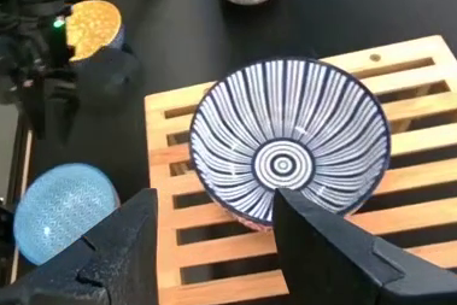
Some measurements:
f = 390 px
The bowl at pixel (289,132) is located 0.18 metres from the end effector's fingertips.
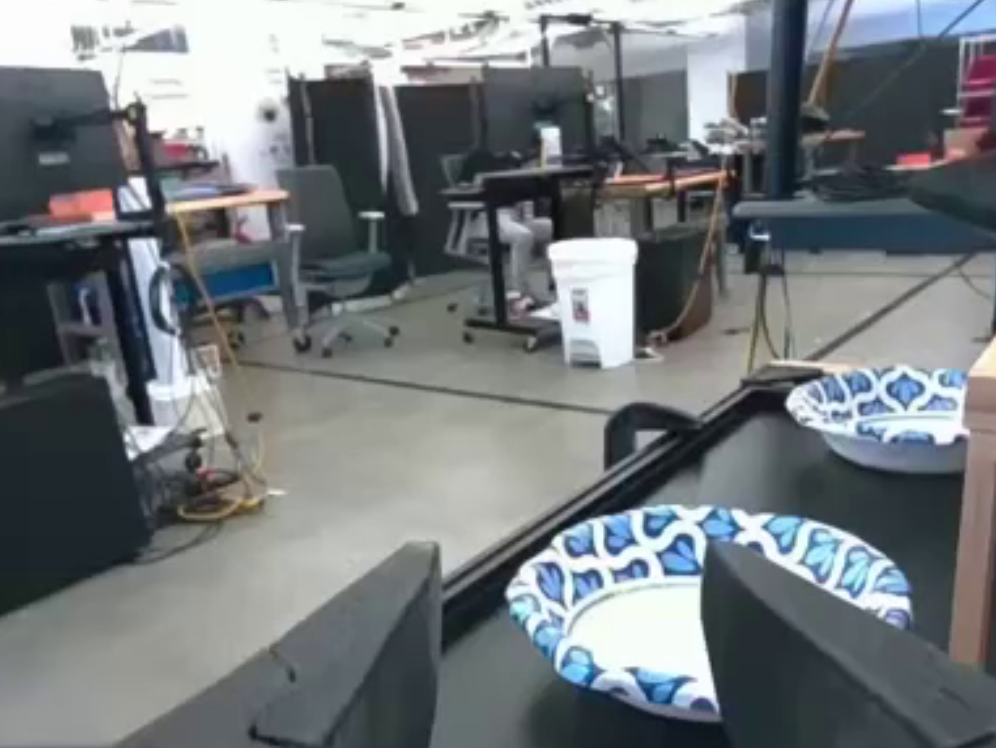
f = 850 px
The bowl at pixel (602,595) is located 0.36 metres from the end effector's fingertips.
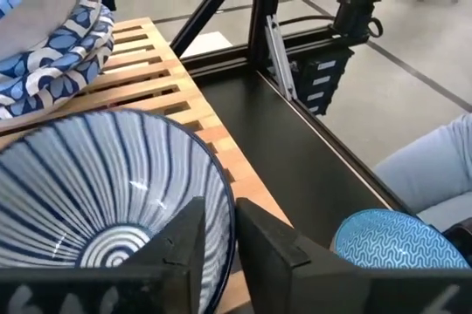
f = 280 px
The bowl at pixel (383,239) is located 0.27 metres from the end effector's fingertips.
